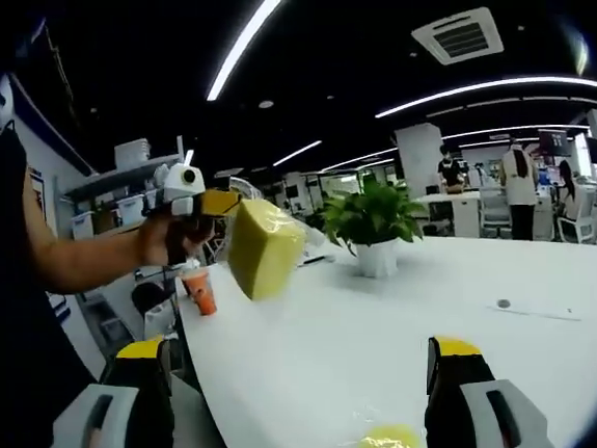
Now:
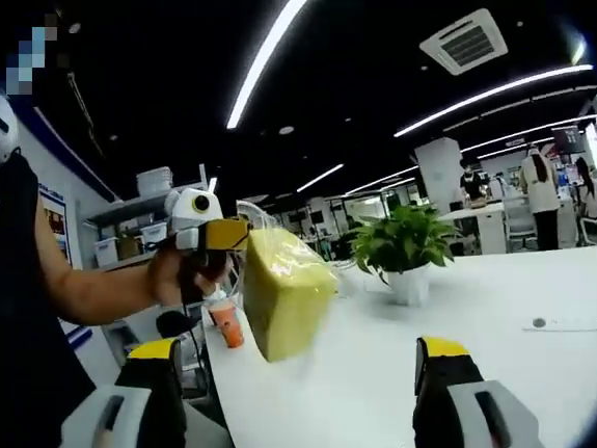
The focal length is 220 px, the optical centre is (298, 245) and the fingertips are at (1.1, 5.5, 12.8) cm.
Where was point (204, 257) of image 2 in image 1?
[195, 222]
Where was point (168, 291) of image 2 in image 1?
[156, 254]
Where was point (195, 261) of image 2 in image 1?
[187, 225]
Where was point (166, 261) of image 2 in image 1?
[156, 227]
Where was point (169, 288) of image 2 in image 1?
[157, 251]
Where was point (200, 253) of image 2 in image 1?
[193, 218]
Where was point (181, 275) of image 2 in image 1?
[168, 240]
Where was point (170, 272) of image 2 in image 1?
[159, 237]
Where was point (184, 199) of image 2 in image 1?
[174, 172]
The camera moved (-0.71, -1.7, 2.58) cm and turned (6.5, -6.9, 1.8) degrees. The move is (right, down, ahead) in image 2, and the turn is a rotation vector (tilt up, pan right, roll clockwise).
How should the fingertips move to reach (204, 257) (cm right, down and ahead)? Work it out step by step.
Same point in image 1: (195, 222)
Lens distortion: too large to triangulate
Depth ≈ 22.6 cm
Right of the camera ≈ -10.4 cm
Down from the camera ≈ 1.3 cm
Offset = (right, down, depth) − fingertips = (-10.4, 1.3, 22.6) − (1.1, 5.5, 12.8) = (-11.5, -4.2, 9.8) cm
Between the fingers? no
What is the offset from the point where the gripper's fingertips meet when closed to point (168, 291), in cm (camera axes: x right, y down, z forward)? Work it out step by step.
Same point in image 1: (156, 254)
Lens distortion: too large to triangulate
Depth ≈ 26.9 cm
Right of the camera ≈ -18.5 cm
Down from the camera ≈ 6.5 cm
Offset = (right, down, depth) − fingertips = (-18.5, 6.5, 26.9) − (1.1, 5.5, 12.8) = (-19.6, 1.0, 14.1) cm
Between the fingers? no
